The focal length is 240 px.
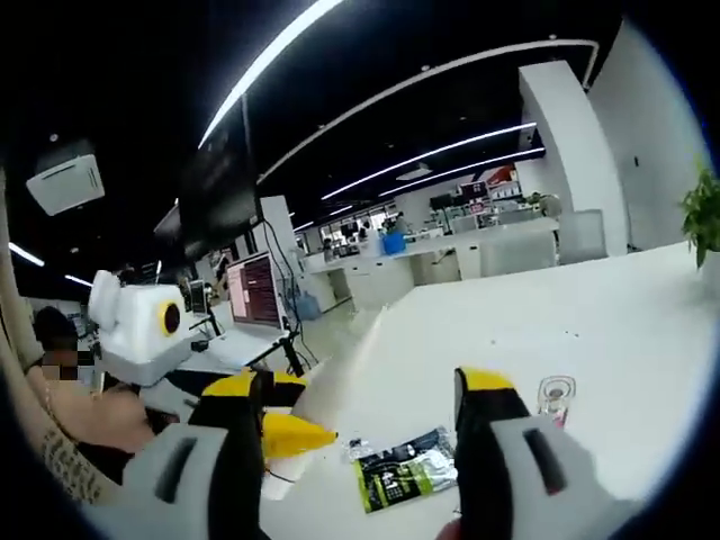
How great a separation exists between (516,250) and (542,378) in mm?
921

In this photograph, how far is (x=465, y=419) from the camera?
0.071 meters

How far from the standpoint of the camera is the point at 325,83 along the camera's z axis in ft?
6.302

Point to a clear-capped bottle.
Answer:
(555,396)

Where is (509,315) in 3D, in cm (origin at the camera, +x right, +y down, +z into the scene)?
(45.0, 13.8, 59.2)

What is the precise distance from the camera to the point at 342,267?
3.308 metres

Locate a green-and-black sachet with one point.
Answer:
[405, 484]

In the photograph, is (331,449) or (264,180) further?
(264,180)

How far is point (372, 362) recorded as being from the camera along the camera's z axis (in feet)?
2.002

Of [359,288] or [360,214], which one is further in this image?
[360,214]

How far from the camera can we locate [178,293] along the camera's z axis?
0.470 ft

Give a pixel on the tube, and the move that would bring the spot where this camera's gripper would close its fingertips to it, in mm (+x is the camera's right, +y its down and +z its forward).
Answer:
(338, 377), offset (-25, 17, 18)

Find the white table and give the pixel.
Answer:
[608,326]

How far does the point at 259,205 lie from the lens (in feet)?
1.526

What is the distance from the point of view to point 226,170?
50.2cm

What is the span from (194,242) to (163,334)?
75.5cm

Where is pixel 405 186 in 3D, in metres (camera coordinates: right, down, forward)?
(1.118, -1.953, 5.248)

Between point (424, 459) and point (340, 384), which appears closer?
point (340, 384)

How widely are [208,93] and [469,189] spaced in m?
4.864

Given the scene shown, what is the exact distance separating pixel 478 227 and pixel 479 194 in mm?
1551

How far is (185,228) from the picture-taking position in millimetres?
744
